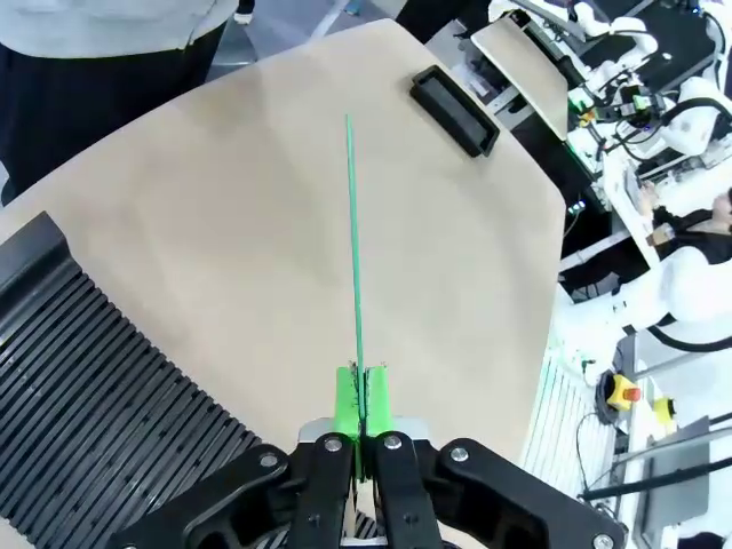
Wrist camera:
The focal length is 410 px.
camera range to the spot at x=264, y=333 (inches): 14
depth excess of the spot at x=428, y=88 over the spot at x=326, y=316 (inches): 12
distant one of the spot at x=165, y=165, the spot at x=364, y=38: spot at x=364, y=38
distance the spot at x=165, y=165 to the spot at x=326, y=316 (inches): 9
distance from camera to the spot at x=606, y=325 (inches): 31
